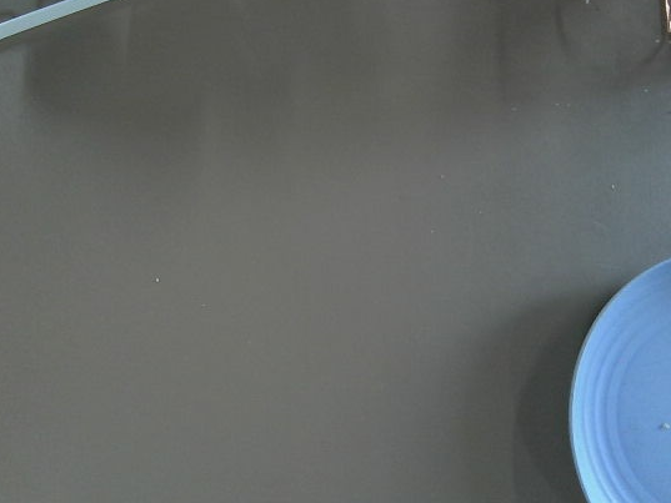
Is the plate at (670, 408) less than 7 inches away from where the picture was taken? (yes/no) no
Compute the norm of the vector from point (335, 204) to the plate at (670, 408). Report lengths in inches. Reply in plain English. The plate at (670, 408) lies at a distance from point (335, 204) of about 10.4 inches.
between point (417, 91) and point (54, 476) which is further from camera
Reply in plain English. Of point (417, 91) and point (54, 476), the one farther from the camera is point (417, 91).
How far back from the lens is point (138, 155) (inches)? Reply in plain English. From the lens, point (138, 155) is about 15.3 inches away.
For this image, determine the depth of point (335, 204). Report lengths in inches. Reply in plain English. Measured from the camera, point (335, 204) is 15.6 inches away.
